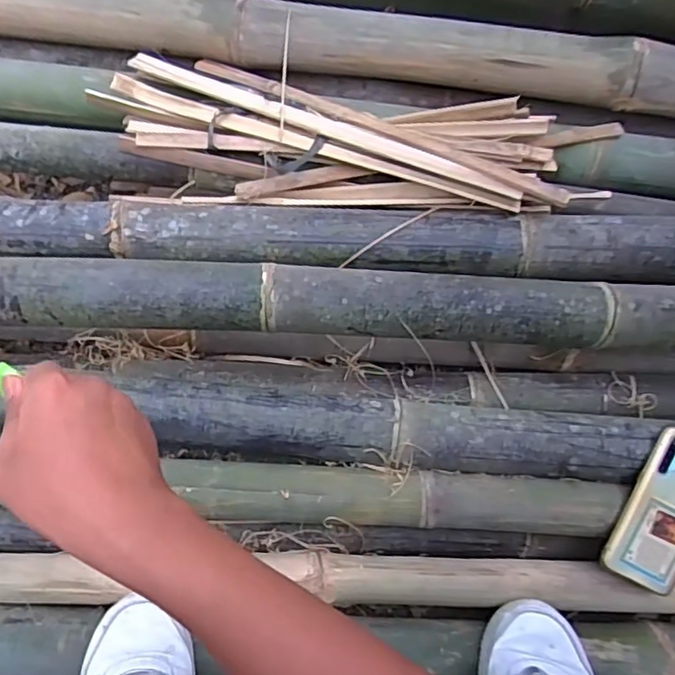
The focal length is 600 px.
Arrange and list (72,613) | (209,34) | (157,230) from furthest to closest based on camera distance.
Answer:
1. (209,34)
2. (157,230)
3. (72,613)

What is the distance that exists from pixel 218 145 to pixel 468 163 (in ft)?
0.99

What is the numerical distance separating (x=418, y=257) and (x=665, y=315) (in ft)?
0.88

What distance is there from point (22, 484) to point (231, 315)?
0.34 m

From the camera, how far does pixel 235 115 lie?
0.74 m

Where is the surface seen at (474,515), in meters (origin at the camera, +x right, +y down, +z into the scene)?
(0.143, 0.186, 0.625)

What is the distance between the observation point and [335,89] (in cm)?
88.3

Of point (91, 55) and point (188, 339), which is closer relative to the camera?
point (188, 339)

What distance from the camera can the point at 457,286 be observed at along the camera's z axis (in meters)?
0.64

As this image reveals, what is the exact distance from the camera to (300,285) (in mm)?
613

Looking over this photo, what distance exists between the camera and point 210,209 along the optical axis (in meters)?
0.71

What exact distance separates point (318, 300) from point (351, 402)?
116 mm

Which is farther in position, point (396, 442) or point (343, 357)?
point (343, 357)

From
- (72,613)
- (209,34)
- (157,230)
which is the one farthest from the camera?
(209,34)

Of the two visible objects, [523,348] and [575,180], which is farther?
[575,180]

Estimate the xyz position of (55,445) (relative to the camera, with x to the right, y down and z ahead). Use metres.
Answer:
(-0.146, 0.056, 0.300)

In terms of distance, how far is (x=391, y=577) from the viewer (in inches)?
24.36

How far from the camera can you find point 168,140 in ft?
2.42

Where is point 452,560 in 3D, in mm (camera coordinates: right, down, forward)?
(121, 235, 626)

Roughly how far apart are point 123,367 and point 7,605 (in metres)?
0.28

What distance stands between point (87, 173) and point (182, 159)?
125 millimetres

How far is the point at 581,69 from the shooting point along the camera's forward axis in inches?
31.76

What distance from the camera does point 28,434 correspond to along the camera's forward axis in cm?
30.5
